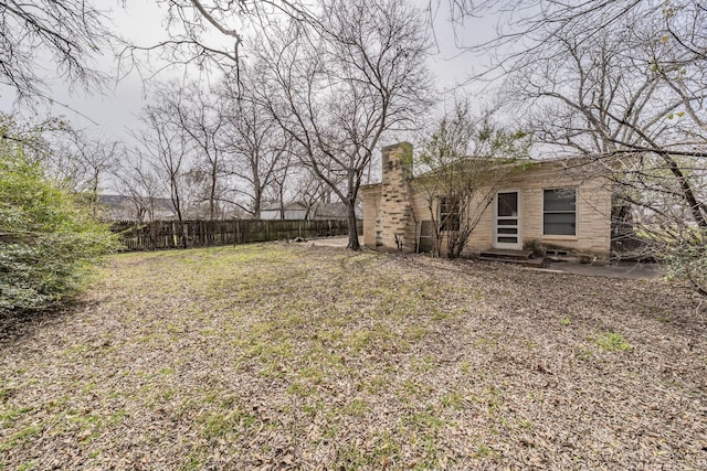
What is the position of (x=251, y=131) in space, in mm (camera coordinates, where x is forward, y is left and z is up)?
(17734, 6434, 6538)

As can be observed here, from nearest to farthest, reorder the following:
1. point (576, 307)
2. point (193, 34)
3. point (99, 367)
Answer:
point (99, 367) < point (193, 34) < point (576, 307)

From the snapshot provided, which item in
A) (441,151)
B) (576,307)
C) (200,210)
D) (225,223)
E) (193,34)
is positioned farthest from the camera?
(200,210)

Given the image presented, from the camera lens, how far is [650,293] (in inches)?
190

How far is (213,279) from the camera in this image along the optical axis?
6.23 meters

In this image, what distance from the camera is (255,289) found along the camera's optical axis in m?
5.41

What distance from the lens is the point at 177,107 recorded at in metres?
16.2

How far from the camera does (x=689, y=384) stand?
7.77 feet

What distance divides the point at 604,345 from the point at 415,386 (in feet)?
7.45

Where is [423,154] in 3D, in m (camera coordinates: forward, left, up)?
(8.14, -2.03, 2.33)

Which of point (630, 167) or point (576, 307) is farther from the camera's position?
point (576, 307)

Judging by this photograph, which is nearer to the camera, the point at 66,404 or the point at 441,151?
the point at 66,404

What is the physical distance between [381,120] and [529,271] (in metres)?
7.03

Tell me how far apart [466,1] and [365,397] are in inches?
125

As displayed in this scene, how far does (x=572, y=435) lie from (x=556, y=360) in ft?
3.61

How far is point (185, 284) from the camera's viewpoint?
588cm

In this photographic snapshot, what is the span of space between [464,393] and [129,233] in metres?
14.7

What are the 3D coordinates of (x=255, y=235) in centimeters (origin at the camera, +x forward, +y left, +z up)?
(1645, 571, 0)

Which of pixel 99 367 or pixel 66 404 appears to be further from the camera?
pixel 99 367

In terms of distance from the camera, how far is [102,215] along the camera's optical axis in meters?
8.09

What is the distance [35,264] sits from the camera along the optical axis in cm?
385

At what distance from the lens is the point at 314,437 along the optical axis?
1.89 metres

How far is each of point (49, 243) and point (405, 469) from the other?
17.5 ft
